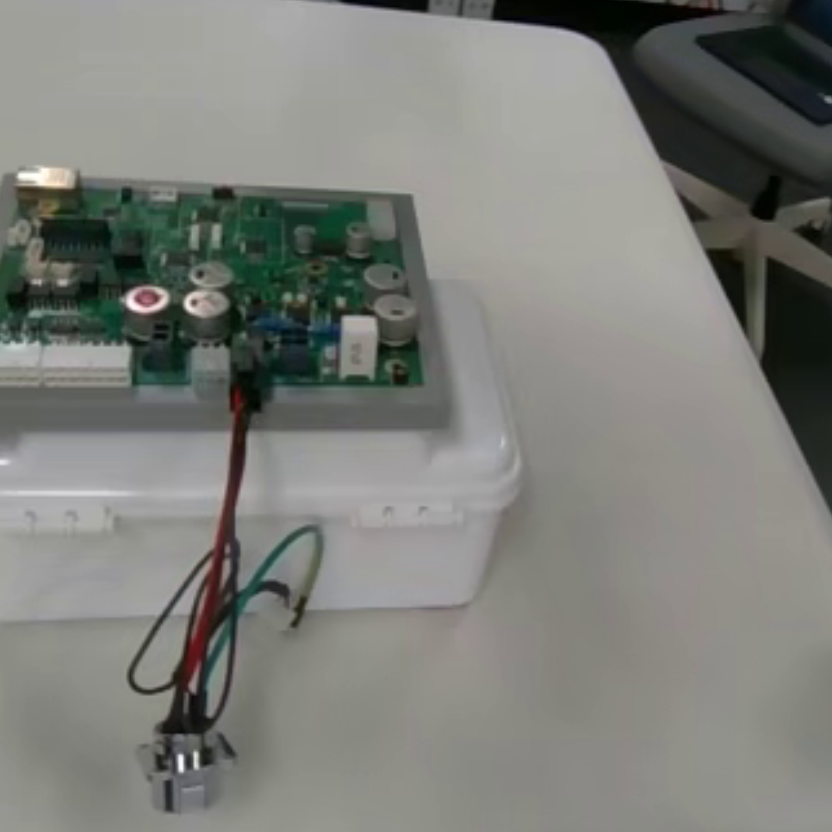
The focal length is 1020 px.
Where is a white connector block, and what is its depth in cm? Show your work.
Position in the image: (58, 365)
Edge pixels: (42, 365), (130, 365)
Apparent size = 130 - 42 = 88 px
Physical size ≈ 3.2 cm
Distance from the camera = focal length * physical size / apparent size = 1020 * 3.2 / 88 = 37.1 cm
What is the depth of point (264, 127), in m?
0.836
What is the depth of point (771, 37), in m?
1.879
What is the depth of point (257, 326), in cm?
42.4
